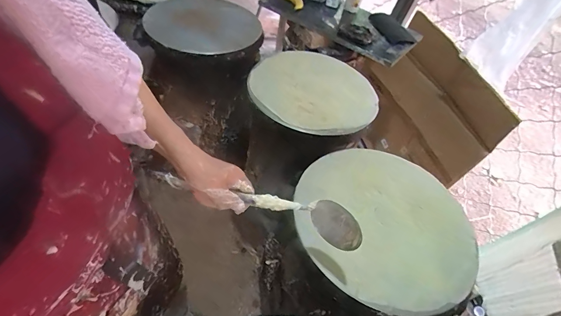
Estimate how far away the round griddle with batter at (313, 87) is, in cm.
92.1
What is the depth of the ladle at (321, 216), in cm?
49.3
